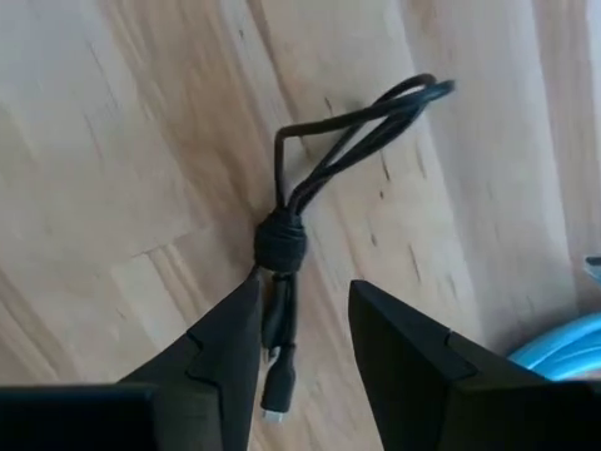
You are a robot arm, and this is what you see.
Input: Would you say the surface at 428,383 is behind the table at pixel 53,188, depth-wise, from the camera's view? Reply YES or NO.
Output: NO.
Input: Which has the lower depth value, the surface at 187,272 or the surface at 98,98? Tell me briefly.
Output: The surface at 98,98, by the look of it.
Input: I need to know if the surface at 342,305 is closer than 3 inches to the camera. Reply YES or NO.
Output: NO.
Input: I need to know: is the surface at 460,133 nearer the camera than the surface at 179,46 is? Reply YES or NO.
Output: NO.
Input: What's the range from the camera to the surface at 263,80? Tell me briefly.
Output: 5.6 inches from the camera.
